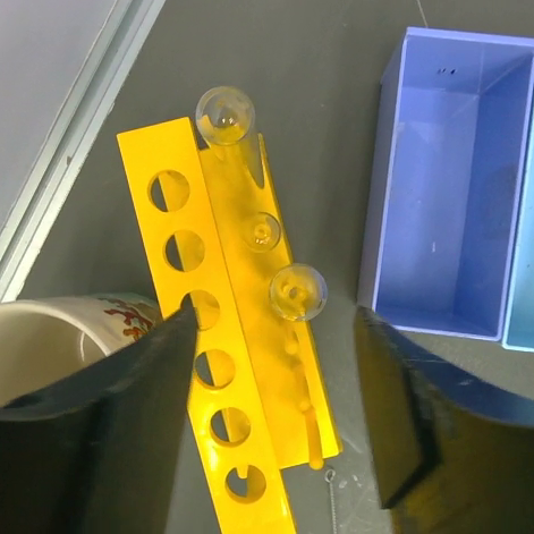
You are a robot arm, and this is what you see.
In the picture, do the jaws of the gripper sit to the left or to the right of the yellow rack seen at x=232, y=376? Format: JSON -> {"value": "right"}
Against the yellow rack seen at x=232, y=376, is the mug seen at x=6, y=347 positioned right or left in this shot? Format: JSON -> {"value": "left"}
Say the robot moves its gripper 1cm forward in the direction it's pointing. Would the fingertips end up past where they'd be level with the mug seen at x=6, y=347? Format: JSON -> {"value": false}
